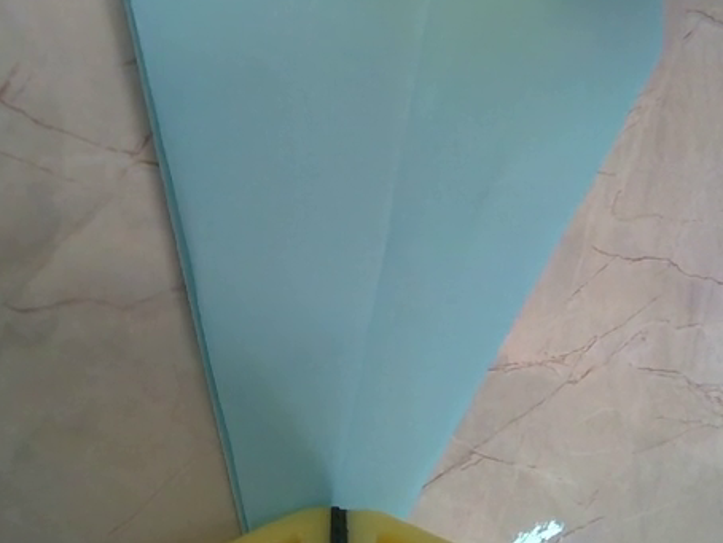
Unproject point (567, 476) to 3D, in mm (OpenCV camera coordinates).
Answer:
(42, 42, 127)

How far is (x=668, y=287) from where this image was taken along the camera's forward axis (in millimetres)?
140

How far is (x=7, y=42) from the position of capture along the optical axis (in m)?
0.063

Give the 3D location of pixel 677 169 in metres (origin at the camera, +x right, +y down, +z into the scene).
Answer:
(0.067, -0.021, 0.136)

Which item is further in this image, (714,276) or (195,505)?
(714,276)

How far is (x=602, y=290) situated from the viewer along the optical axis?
0.126 m

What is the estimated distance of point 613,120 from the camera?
121mm

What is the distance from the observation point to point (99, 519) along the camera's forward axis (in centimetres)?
7.3

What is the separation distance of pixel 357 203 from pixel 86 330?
0.040 meters

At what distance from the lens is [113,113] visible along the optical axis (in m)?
0.070

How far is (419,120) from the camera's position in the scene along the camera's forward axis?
9.4cm

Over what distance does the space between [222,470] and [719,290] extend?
12.8 centimetres

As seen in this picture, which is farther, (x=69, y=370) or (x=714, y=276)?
(x=714, y=276)

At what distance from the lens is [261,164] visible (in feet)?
0.264

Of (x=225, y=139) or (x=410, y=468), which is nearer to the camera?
(x=225, y=139)

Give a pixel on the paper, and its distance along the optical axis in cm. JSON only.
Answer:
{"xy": [376, 212], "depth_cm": 9.2}

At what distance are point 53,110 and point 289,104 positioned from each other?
0.094 feet

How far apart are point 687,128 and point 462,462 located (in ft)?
0.281
